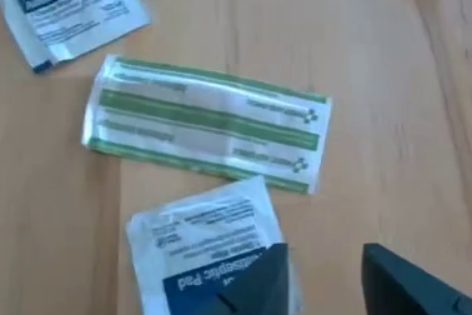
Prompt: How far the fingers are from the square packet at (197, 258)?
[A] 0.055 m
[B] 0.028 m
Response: [A] 0.055 m

